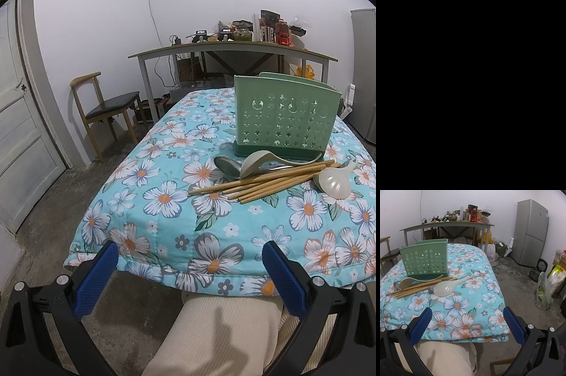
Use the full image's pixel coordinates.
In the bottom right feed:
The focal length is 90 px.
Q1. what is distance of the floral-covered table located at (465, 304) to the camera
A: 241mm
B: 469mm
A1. A

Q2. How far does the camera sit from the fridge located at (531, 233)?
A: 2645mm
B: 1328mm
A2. B

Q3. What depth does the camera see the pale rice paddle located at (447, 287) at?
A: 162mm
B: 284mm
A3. B

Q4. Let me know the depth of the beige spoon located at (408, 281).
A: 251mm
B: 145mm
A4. A

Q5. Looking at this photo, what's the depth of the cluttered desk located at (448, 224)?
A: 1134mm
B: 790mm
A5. B

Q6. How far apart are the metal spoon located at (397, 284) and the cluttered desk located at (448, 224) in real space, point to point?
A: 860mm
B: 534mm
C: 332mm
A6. A

